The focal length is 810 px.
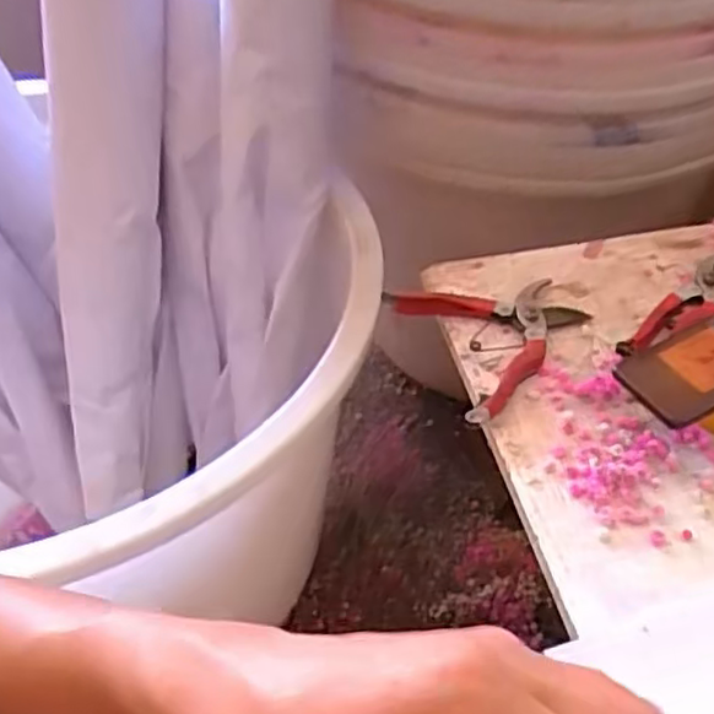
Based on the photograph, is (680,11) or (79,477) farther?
(79,477)

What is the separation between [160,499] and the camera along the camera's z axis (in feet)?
2.186

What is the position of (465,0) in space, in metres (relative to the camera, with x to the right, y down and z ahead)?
(0.121, -0.374, 0.887)

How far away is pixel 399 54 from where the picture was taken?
92.7cm

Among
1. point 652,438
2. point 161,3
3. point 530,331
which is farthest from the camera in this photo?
point 161,3

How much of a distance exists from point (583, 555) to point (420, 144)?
1.906 feet

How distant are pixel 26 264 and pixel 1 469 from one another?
24.6 cm

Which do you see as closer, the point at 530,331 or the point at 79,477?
the point at 530,331

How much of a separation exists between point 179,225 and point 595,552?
2.212 feet

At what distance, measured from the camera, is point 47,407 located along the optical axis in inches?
39.89

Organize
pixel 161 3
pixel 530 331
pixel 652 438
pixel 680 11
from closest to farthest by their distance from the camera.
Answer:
pixel 652 438, pixel 530 331, pixel 680 11, pixel 161 3

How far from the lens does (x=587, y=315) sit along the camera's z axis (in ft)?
2.389

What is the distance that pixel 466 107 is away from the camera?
0.924 meters

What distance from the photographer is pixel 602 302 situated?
0.762 m

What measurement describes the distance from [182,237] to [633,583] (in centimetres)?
70.2

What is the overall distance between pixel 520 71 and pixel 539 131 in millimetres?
76

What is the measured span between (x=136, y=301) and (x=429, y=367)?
0.666 meters

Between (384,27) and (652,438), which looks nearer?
(652,438)

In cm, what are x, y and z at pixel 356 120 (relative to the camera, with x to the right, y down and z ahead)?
(0.7, -27.5, 100.2)

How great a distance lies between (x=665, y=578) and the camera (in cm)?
53.3

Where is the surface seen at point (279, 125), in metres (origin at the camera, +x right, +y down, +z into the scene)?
(-0.072, -0.233, 0.880)

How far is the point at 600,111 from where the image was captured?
0.902 meters

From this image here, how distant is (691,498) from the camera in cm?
57.0
